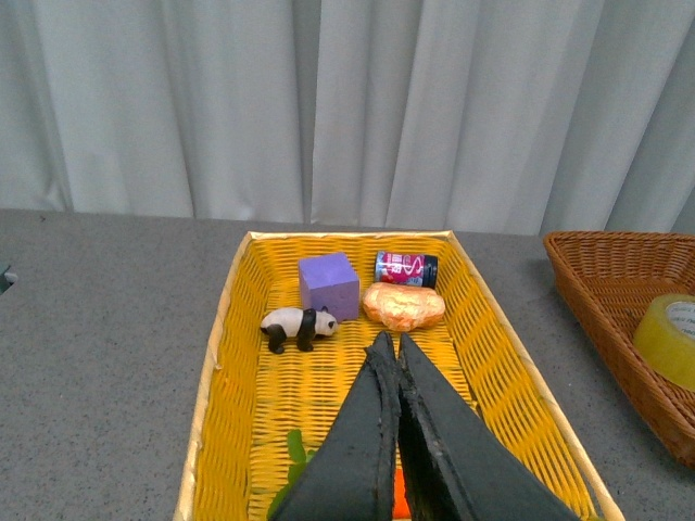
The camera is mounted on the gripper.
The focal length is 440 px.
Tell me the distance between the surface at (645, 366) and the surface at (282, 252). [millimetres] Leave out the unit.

418

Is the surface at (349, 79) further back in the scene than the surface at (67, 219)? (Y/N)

N

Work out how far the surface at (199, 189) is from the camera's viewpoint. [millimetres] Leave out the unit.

707

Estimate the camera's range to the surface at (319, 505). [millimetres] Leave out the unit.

56

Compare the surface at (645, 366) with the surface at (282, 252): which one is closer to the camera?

surface at (645, 366)

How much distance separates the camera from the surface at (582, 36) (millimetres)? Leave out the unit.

576

